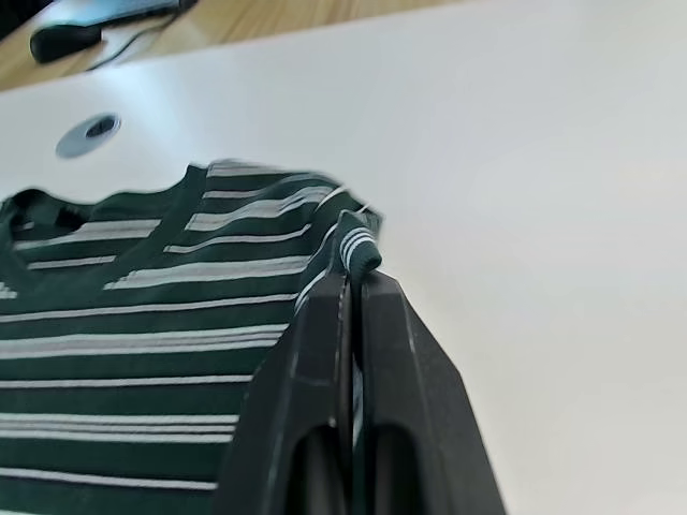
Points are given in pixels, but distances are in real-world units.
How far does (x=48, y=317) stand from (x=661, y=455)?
269mm

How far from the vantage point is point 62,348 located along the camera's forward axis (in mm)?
156

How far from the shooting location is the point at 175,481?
0.116 meters

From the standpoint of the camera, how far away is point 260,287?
0.508 feet

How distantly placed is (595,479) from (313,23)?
41.9 centimetres

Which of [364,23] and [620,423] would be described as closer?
[620,423]

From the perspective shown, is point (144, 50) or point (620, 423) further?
point (144, 50)

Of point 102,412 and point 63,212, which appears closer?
point 102,412

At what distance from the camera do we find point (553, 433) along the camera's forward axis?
112 millimetres

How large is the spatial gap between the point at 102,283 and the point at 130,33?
43.6cm

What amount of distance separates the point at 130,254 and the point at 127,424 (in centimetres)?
9.4

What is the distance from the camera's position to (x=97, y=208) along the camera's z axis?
0.207 metres

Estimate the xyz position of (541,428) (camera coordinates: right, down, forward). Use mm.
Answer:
(67, 55, 114)

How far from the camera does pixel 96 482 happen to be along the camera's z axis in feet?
0.391

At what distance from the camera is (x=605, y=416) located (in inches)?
4.43

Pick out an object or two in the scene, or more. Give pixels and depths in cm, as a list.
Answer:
- pinched hem [360,247]: 9.9 cm

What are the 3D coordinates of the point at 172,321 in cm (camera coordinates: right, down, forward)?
(-8.3, 2.4, 15.4)

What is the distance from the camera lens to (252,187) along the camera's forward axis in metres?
0.191
